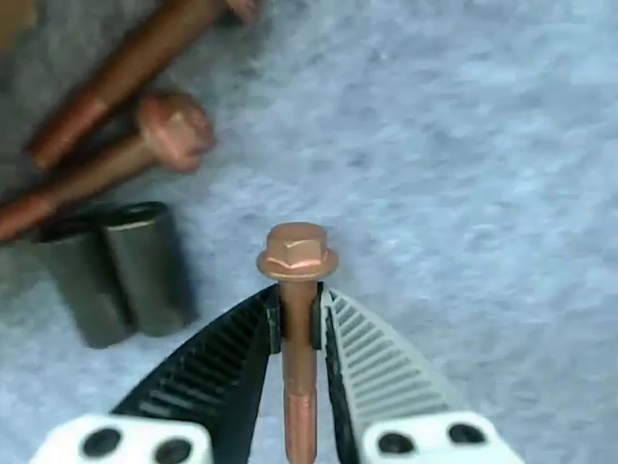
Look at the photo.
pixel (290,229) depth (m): 0.115
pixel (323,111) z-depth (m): 0.107
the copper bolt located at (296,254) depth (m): 0.108
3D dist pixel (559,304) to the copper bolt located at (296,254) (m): 0.080
